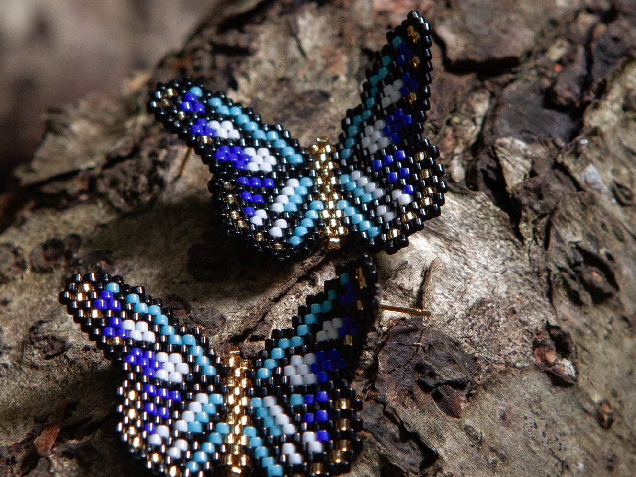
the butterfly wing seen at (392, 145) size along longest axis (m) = 0.024
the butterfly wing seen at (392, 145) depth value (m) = 0.130
